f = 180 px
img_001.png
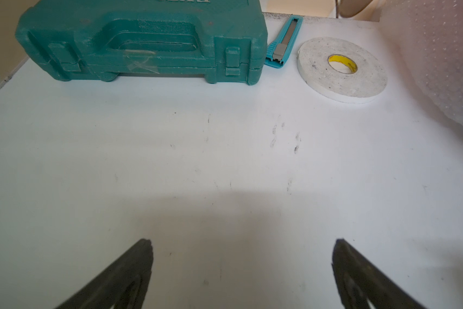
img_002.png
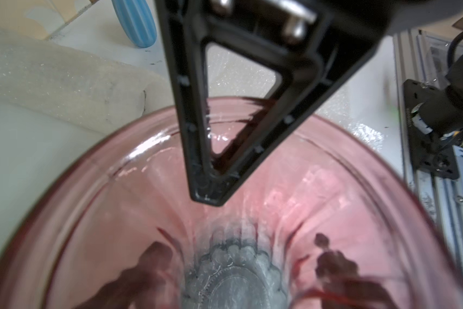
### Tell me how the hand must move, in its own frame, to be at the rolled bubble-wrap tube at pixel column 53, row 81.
240 mm to the left; 51 mm up; 177 mm forward

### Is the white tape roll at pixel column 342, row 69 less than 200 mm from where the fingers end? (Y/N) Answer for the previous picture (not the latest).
N

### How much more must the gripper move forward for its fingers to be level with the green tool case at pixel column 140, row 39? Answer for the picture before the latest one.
176 mm

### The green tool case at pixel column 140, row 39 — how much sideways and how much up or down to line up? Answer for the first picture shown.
118 mm to the left; 94 mm up

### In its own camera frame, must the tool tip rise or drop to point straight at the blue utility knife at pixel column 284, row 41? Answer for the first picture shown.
Up

